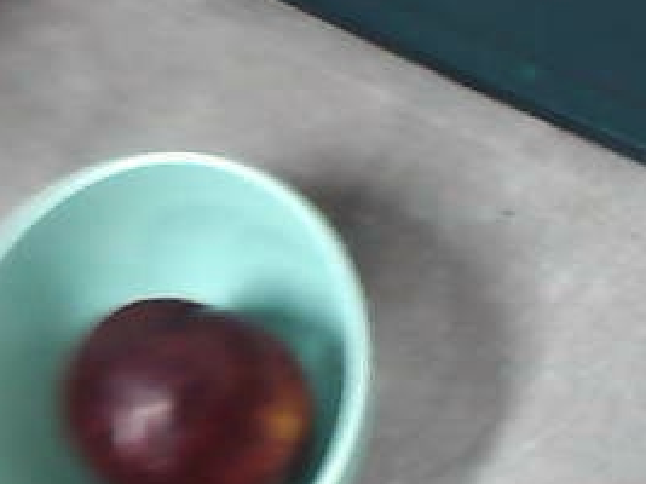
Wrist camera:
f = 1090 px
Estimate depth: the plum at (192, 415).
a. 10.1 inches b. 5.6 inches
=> a
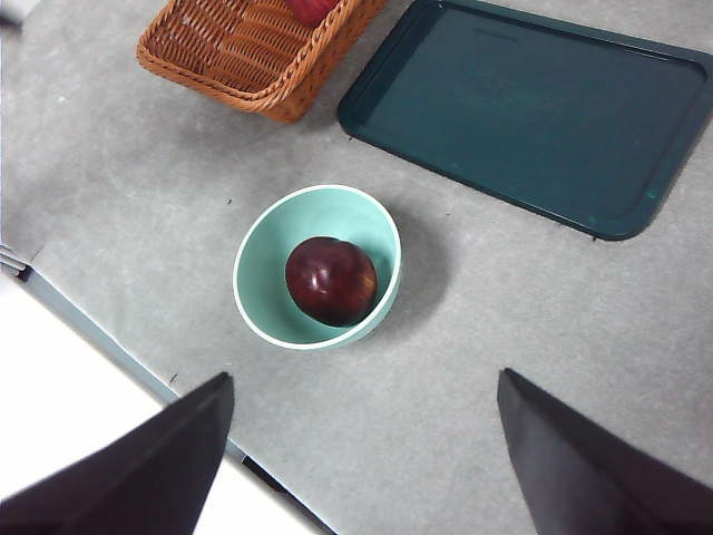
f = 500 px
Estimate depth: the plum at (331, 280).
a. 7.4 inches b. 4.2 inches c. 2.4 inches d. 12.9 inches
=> d
